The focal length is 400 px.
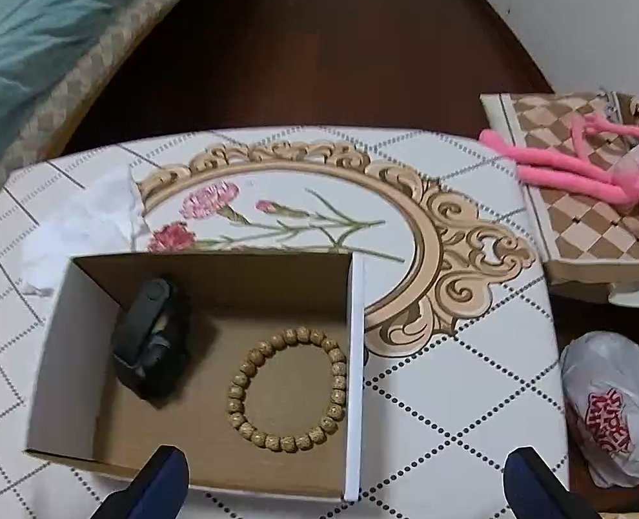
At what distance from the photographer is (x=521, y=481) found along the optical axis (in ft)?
0.268

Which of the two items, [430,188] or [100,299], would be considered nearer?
[100,299]

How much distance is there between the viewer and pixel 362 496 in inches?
7.70

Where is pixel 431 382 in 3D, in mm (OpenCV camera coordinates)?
(69, 74, 230)

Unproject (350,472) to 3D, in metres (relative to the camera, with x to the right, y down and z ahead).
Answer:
(0.012, 0.085, 0.143)

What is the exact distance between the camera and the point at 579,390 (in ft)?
1.733

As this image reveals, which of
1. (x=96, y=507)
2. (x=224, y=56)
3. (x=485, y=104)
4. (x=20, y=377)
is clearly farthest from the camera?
(x=224, y=56)

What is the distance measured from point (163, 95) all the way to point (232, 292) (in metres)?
1.193

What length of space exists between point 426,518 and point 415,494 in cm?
1.6

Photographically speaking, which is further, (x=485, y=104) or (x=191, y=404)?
(x=485, y=104)

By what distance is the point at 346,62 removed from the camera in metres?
1.212

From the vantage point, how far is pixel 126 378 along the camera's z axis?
0.208m

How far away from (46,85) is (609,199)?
3.103 ft

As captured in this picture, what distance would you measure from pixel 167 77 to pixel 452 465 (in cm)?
143.6

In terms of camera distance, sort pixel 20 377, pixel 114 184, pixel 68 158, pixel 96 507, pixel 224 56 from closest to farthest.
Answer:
pixel 96 507 → pixel 20 377 → pixel 114 184 → pixel 68 158 → pixel 224 56

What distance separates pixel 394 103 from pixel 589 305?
0.747 m

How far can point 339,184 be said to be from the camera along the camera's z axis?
316 mm

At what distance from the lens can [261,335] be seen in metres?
0.249

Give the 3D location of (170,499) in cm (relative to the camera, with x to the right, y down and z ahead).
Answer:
(-3.9, 5.9, 8.2)

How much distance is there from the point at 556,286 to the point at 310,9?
4.961 ft

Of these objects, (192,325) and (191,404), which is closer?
(191,404)

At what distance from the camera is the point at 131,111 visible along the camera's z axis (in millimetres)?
1141

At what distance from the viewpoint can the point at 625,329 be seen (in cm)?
65.3
